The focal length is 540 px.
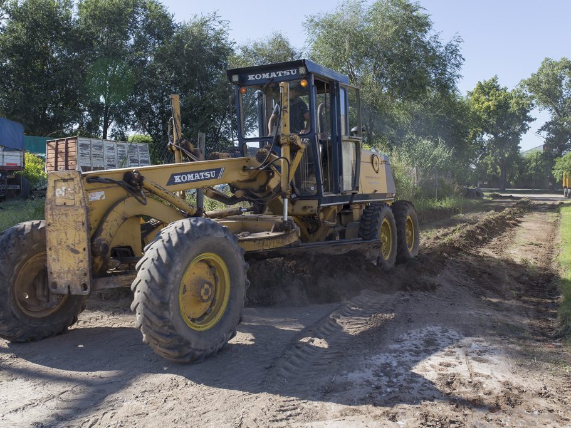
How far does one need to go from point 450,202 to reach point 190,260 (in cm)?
1924

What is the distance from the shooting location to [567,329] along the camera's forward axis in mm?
5732

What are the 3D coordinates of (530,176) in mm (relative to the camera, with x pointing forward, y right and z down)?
(64705, 29776, -4567)

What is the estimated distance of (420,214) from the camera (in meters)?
18.0

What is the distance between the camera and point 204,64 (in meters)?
29.8

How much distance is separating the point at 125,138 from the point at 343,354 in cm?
2723

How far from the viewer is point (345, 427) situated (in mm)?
3469

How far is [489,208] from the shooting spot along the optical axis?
23225 mm

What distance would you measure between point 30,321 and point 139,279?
5.01 ft

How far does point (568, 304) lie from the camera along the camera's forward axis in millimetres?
6761

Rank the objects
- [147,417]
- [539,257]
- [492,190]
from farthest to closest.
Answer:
[492,190]
[539,257]
[147,417]

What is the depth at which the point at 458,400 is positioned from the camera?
3.92 m

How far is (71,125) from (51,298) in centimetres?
2747

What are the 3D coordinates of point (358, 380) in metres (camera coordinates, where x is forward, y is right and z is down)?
(4.25, 0.58, 1.33)

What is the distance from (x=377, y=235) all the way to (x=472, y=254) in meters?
3.58

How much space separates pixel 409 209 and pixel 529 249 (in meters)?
3.72

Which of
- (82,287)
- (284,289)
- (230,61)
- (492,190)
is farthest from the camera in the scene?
(492,190)

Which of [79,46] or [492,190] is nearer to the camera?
[79,46]

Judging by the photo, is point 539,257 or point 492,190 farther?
point 492,190

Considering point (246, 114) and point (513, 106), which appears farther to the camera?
point (513, 106)

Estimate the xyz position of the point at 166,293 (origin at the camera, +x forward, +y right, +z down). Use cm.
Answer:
(422, -94, 63)

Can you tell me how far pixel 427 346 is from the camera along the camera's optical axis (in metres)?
5.15

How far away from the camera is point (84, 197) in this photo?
462 cm
